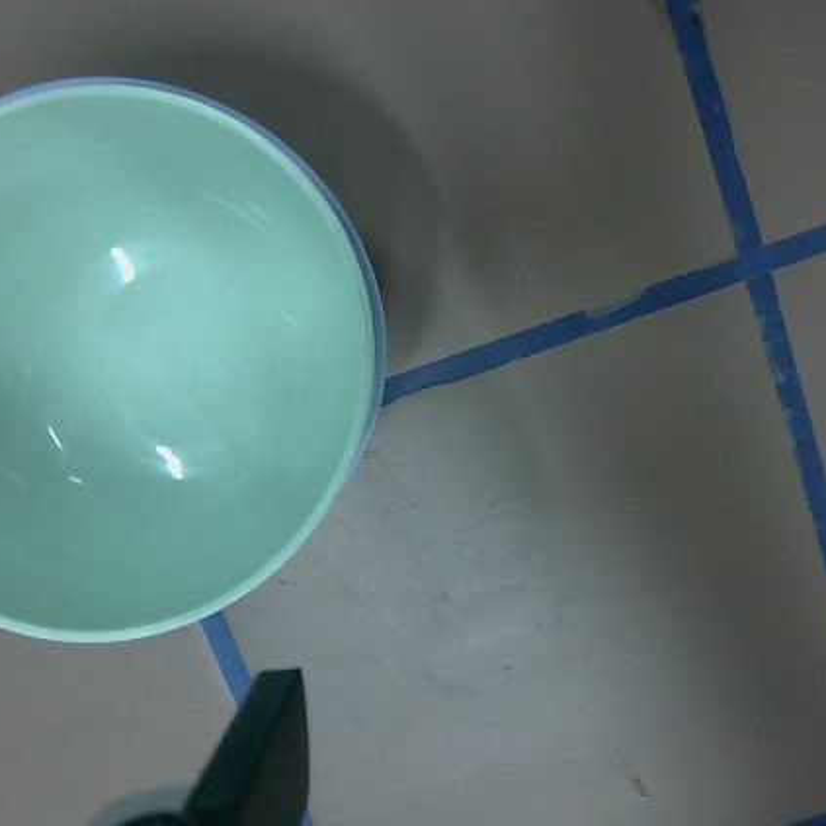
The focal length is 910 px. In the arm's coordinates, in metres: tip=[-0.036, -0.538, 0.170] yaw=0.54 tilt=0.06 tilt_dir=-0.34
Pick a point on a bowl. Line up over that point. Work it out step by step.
Bowl: pixel (129, 313)
Spot straight below the gripper: (522, 434)
Gap right in the picture: about -0.139 m
Gap up in the picture: about 0.051 m
Picture right, in the arm's axes = (cos(yaw), sin(yaw)) = (cos(0.54), sin(0.54)) = (0.858, 0.514)
Picture up, in the arm's axes = (-sin(yaw), cos(yaw)) = (-0.514, 0.858)
Move = gap right * picture right + gap up * picture up = -0.139 * (0.858, 0.514) + 0.051 * (-0.514, 0.858) = (-0.145, -0.028) m
Target = tip + move = (-0.036, -0.538) + (-0.145, -0.028) = (-0.181, -0.566) m
Distance to move = sqrt((-0.145)^2 + (-0.028)^2) = 0.148 m
Already lined up (within 0.02 m)? 0.148 >= 0.02, so no
